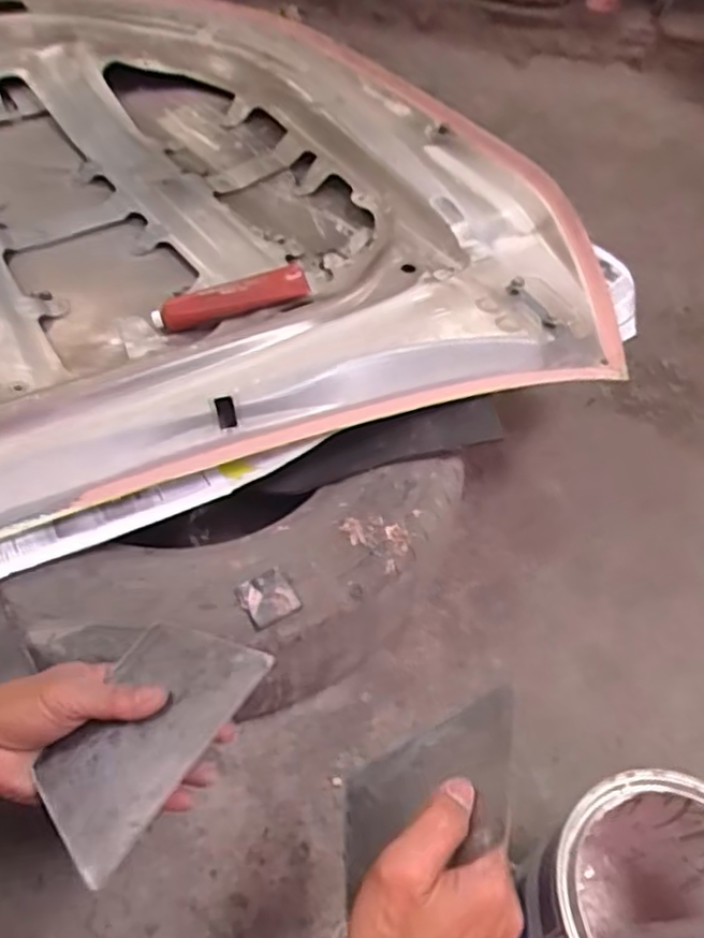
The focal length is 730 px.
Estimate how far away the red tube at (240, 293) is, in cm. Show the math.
Endpoints: (152, 322), (307, 278)
Physical span ≈ 17.9 cm
Span in the image = √((307 − 152)² + (322 − 278)²) = 161 px
Distance from the camera = focal length × physical span / span in the image = 730 × 17.9 / 161 = 81.2 cm
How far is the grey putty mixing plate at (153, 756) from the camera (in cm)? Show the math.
Endpoints: (265, 652), (87, 886)
Physical span ≈ 17.5 cm
Span in the image = √((265 − 87)² + (886 − 652)²) = 294 px
Distance from the camera = focal length × physical span / span in the image = 730 × 17.5 / 294 = 43.5 cm
